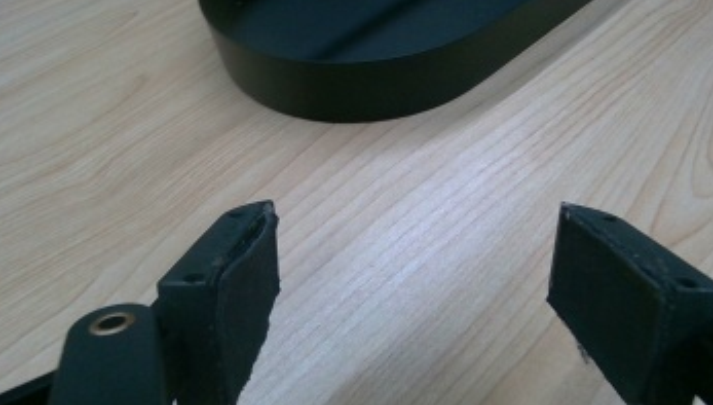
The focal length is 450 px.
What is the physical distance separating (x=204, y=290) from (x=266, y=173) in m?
0.115

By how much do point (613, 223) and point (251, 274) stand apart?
70 mm

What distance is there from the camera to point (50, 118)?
214 millimetres

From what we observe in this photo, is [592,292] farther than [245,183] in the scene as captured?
No

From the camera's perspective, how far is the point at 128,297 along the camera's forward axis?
0.502 feet

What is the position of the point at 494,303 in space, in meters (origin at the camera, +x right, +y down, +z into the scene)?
(0.043, 0.031, 0.137)

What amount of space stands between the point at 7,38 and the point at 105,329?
278mm

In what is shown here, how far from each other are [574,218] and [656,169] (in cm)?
9.9

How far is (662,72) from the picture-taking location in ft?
0.619

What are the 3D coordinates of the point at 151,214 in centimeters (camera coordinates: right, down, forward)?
(-7.9, 0.5, 17.3)

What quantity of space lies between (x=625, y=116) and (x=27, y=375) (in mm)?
232

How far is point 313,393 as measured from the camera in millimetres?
127

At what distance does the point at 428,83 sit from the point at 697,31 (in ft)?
0.444

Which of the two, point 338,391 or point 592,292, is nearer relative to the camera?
point 592,292

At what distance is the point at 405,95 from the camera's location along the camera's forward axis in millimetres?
182

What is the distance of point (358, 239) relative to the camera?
0.156 meters

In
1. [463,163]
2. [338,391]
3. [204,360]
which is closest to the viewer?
[204,360]

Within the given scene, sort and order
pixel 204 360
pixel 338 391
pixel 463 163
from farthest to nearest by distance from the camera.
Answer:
pixel 463 163
pixel 338 391
pixel 204 360

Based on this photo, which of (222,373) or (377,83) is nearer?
(222,373)

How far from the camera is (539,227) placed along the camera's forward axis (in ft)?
0.496

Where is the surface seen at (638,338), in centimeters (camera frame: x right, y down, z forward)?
(4.6, 2.2, 7.0)

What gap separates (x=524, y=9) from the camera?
18.6 centimetres

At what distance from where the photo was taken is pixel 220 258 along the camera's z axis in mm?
76
